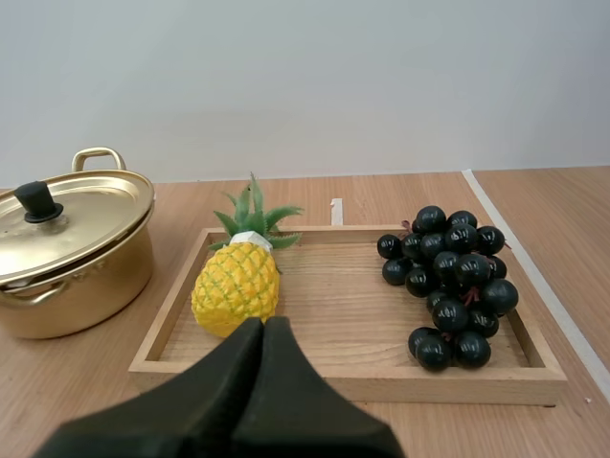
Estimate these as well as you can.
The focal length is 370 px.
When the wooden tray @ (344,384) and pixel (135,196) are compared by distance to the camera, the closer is the wooden tray @ (344,384).
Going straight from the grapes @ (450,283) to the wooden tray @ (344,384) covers 0.094 m.
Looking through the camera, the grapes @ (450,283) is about 0.241 m away.
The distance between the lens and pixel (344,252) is 0.342 m.
